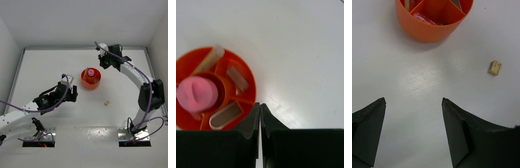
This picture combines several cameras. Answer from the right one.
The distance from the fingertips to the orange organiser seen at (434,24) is 17.8 centimeters.
